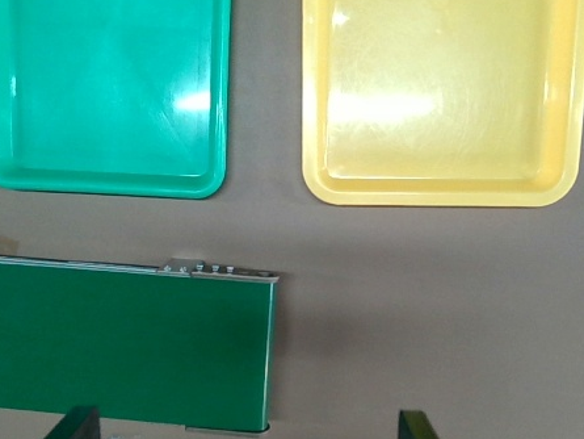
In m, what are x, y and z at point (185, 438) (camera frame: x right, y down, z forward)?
(-0.121, 0.249, 0.567)

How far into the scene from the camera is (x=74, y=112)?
20.84 inches

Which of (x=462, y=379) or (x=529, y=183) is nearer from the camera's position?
(x=529, y=183)

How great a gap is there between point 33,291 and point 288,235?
255 mm

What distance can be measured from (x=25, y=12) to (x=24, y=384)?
375 mm

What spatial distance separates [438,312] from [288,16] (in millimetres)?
341

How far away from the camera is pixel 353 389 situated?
1.808 feet

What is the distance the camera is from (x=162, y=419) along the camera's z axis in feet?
1.606

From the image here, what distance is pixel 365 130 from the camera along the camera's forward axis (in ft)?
1.700

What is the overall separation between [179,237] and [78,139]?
14.6cm

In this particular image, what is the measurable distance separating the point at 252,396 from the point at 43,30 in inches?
16.73

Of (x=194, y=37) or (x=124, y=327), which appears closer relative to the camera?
(x=124, y=327)

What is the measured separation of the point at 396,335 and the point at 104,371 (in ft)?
0.989

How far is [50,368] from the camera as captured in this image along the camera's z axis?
488 millimetres

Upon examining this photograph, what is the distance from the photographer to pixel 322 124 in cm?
51.2

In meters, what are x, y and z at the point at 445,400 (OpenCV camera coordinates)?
(0.168, 0.198, 0.548)

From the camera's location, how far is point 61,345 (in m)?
0.485

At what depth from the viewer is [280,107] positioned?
52.0cm

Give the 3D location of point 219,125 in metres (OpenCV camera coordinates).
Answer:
(-0.072, -0.093, 0.509)

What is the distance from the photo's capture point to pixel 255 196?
0.532 metres
